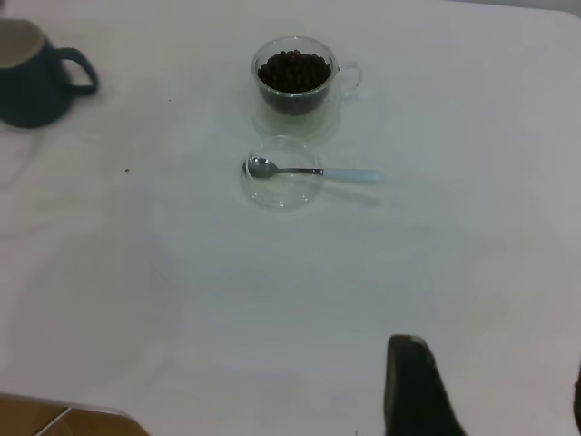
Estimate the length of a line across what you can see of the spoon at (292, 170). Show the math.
True size ≈ 14.1 cm
Endpoints: (242, 165), (379, 181)
Size in pixels = √((379 - 242)² + (181 - 165)²) = 138 px
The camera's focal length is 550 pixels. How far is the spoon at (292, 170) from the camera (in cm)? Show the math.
Depth = focal length × true size / size in pixels = 550 × 14.1 / 138 = 56.2 cm
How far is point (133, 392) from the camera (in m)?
0.45
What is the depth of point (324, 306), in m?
0.49
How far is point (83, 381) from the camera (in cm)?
45.8
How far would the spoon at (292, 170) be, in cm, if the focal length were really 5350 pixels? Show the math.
Depth = focal length × true size / size in pixels = 5350 × 14.1 / 138 = 546.6 cm
